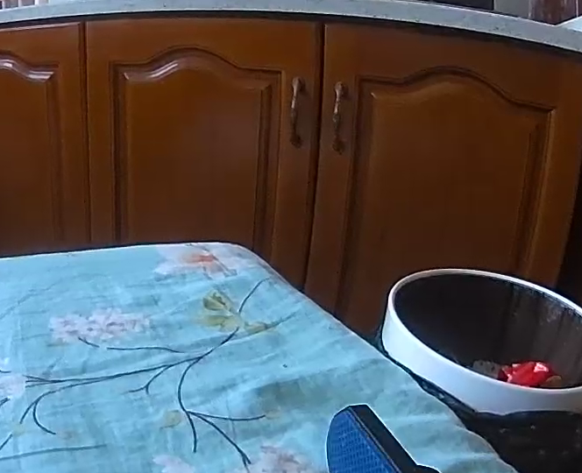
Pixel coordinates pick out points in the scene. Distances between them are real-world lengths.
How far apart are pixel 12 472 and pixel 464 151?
0.789 m

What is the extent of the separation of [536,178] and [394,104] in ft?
0.864

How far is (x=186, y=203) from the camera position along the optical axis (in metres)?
0.993

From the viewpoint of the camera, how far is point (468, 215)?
0.868 m

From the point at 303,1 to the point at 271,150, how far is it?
10.18 inches

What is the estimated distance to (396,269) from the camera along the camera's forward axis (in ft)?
3.045

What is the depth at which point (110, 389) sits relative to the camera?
309 mm

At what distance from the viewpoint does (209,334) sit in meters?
0.386

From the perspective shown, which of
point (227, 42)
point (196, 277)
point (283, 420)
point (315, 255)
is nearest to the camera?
point (283, 420)

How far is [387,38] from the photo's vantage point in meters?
0.816

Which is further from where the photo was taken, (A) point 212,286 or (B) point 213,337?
(A) point 212,286

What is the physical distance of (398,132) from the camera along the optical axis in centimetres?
86.4

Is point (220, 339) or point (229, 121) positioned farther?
point (229, 121)

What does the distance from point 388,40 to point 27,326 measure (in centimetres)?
69.1

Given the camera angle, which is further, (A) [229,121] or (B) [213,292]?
(A) [229,121]

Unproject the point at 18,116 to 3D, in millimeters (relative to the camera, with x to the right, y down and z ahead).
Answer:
(-567, -267, 1030)

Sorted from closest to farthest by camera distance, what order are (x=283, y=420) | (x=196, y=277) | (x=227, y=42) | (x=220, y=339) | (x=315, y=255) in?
(x=283, y=420) → (x=220, y=339) → (x=196, y=277) → (x=227, y=42) → (x=315, y=255)

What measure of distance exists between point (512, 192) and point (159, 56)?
25.55 inches

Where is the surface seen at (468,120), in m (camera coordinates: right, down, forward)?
(0.295, -0.179, 0.825)

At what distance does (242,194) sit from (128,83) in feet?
0.970

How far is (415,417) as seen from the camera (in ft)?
1.036

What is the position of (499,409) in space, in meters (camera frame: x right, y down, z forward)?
(0.142, 0.104, 0.320)

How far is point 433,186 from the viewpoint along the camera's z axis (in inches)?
34.31
